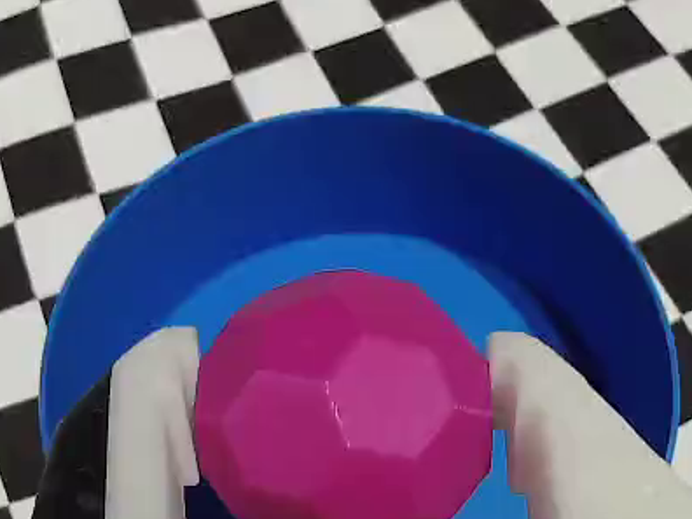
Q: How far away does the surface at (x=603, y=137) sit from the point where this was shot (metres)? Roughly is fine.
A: ~0.21 m.
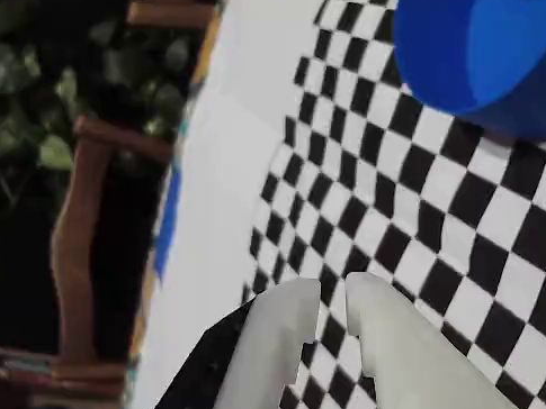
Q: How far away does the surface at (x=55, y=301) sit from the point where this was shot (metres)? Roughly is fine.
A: ~1.13 m.
